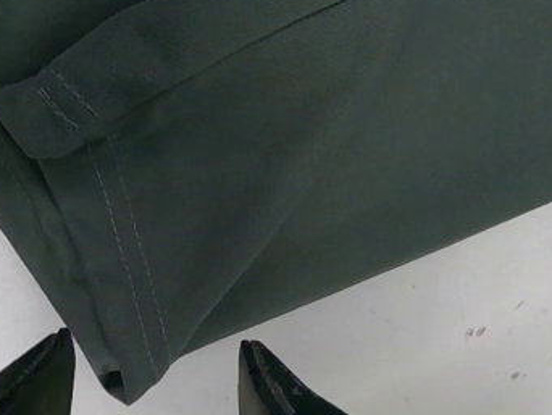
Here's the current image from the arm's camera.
(1) which one closer to camera, the point at x=83, y=65 or the point at x=170, y=217?
A) the point at x=170, y=217 B) the point at x=83, y=65
Solution: B)
(2) For the log: distance between the point at x=8, y=201 and the point at x=83, y=65?
A) 3 inches B) 2 inches
Solution: B)
(3) distance camera the point at x=8, y=201
A) 7 inches B) 5 inches
Solution: A)
(4) Can you measure the point at x=328, y=147 to the point at x=139, y=202?
A) 1 inch B) 3 inches
Solution: B)
